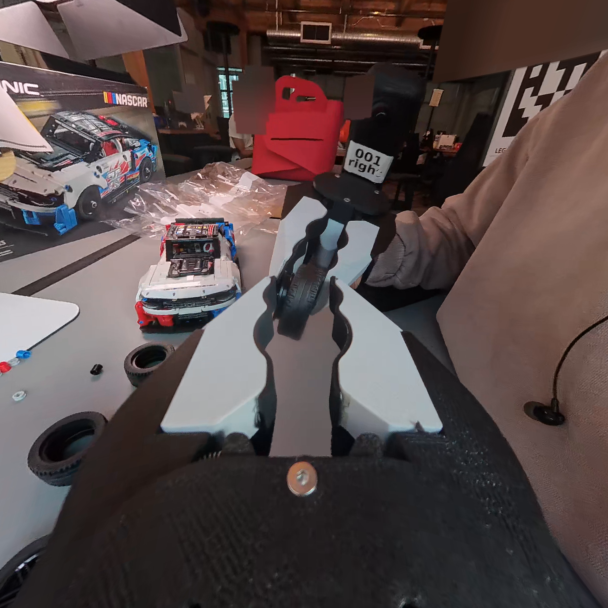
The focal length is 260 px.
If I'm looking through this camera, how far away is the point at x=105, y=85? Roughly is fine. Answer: About 47 centimeters
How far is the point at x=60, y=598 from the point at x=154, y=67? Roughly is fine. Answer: About 614 centimeters
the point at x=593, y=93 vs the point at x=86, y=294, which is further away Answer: The point at x=86, y=294
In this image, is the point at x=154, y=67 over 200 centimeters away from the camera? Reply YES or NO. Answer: YES
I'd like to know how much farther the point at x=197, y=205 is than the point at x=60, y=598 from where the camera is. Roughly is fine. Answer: About 56 centimeters
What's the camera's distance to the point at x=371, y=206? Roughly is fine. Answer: About 22 centimeters
